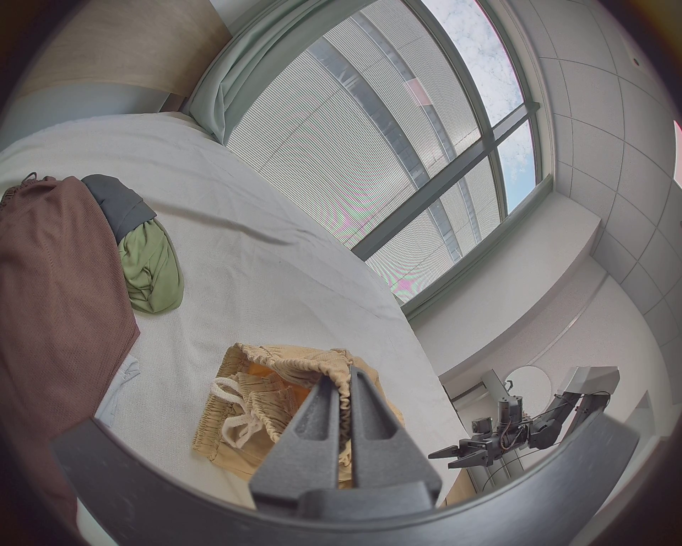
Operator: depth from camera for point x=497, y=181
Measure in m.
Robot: 1.37 metres.
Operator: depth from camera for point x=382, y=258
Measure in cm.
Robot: 161 centimetres.
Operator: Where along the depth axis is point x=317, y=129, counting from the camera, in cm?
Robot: 91 centimetres.
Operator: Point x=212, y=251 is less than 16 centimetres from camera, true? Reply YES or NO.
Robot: NO.
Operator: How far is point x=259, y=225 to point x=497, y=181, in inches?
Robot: 85 inches.
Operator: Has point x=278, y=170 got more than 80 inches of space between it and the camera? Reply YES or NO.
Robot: NO.
